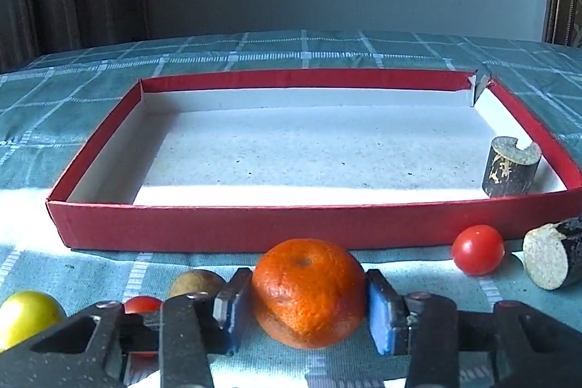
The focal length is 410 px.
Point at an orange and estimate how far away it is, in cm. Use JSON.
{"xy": [310, 291], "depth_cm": 12.5}
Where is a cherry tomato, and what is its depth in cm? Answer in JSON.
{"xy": [479, 249], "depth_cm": 18.8}
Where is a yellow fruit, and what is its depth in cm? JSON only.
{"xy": [30, 311], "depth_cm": 13.5}
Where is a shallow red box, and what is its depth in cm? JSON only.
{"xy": [242, 161], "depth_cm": 28.3}
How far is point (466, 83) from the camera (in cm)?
35.9
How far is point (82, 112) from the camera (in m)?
0.367
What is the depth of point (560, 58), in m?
0.569
